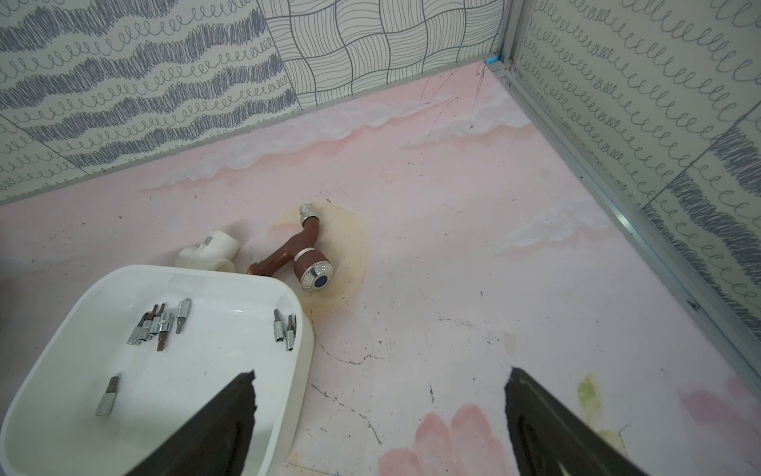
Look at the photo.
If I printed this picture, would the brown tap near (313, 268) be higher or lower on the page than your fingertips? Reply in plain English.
The brown tap near (313, 268) is higher in the picture.

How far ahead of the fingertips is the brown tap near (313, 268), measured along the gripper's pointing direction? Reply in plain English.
The brown tap: 6.7 in.

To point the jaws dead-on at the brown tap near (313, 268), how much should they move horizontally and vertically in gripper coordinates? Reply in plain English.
It's 2.7 in left and 2.7 in down in the gripper's frame.

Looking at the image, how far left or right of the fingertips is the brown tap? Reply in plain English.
Something like 2.7 in left.

